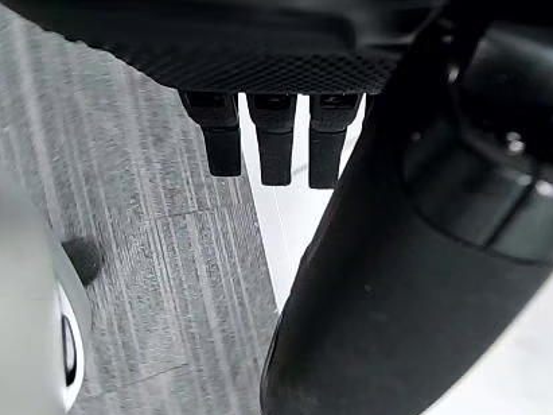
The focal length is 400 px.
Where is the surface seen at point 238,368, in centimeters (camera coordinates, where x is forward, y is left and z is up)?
(61.8, 5.7, -24.7)

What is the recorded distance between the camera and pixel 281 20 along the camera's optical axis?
0.048 metres

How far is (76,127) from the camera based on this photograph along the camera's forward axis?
22.90 inches

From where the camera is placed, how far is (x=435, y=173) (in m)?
0.039

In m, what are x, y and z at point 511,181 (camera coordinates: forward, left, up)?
(0.036, -0.022, 0.002)

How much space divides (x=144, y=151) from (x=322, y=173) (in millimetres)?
514

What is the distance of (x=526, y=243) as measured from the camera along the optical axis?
4.0 centimetres

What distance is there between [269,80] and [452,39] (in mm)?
39

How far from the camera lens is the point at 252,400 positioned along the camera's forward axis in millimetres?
618

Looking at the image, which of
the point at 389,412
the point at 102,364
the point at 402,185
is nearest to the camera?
the point at 402,185

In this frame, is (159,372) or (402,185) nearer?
(402,185)

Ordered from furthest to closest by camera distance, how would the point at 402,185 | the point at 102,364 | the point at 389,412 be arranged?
the point at 102,364
the point at 389,412
the point at 402,185

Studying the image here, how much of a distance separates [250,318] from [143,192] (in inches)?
10.04

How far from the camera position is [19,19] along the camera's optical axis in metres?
0.570

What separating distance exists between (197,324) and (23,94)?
0.396 m

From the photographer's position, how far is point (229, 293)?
62.9 cm

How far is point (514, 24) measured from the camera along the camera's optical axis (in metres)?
0.038

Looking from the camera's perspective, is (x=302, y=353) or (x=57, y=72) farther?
(x=57, y=72)

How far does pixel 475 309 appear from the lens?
0.046 metres

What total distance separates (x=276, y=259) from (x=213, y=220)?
0.385ft

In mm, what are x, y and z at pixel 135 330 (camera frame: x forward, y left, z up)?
(575, 198, -174)

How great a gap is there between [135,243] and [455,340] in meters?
0.588

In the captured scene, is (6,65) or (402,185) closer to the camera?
(402,185)
